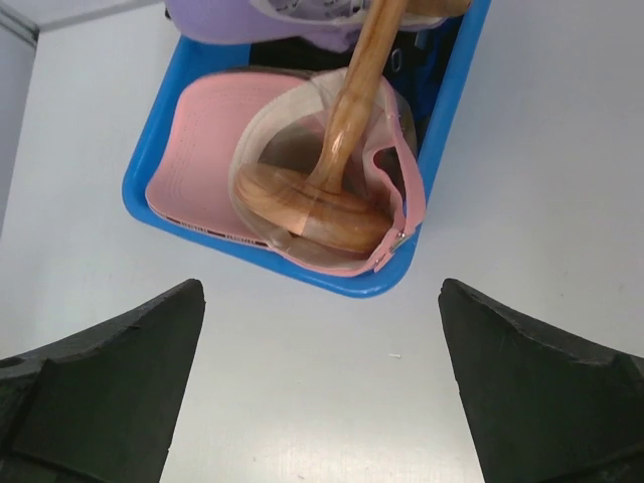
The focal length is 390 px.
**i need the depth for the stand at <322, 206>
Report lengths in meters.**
0.312 m.

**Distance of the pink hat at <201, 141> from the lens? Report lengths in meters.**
0.405 m.

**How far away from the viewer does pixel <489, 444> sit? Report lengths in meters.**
0.106 m.

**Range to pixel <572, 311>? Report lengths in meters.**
0.372 m.

